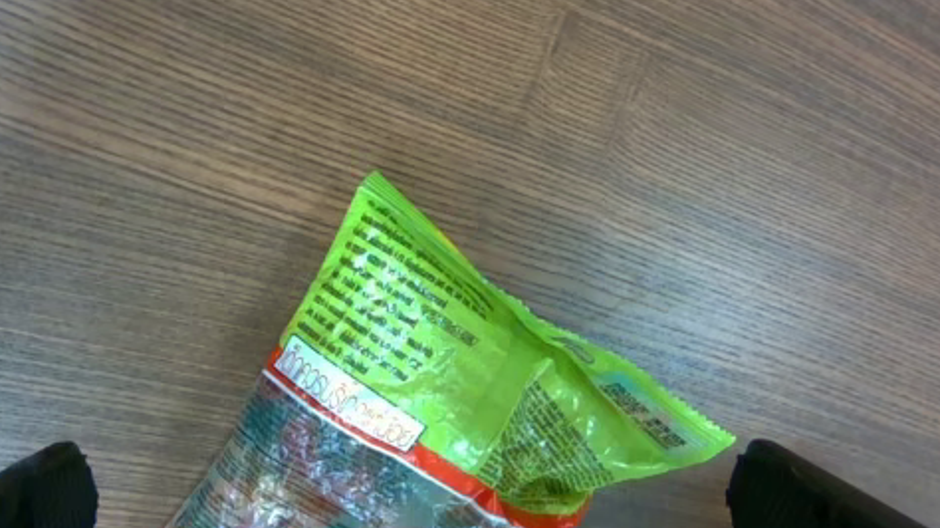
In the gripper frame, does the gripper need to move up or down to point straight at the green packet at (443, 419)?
Down
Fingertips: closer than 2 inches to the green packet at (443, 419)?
No
